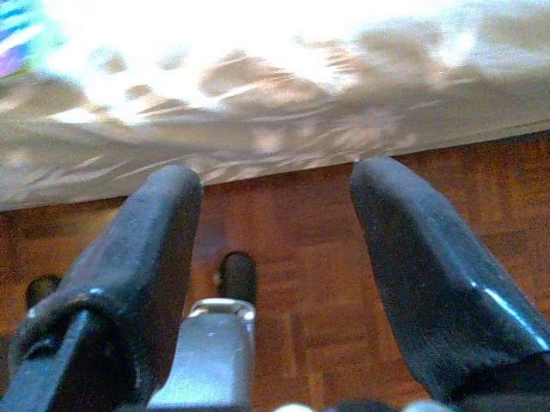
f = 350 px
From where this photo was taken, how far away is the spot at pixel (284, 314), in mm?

686

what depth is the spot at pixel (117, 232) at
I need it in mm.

63

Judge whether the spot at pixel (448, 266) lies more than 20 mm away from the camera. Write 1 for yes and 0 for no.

1

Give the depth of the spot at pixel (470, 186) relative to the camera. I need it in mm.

718

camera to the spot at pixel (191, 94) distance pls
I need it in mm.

288

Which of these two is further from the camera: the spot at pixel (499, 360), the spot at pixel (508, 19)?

spot at pixel (508, 19)

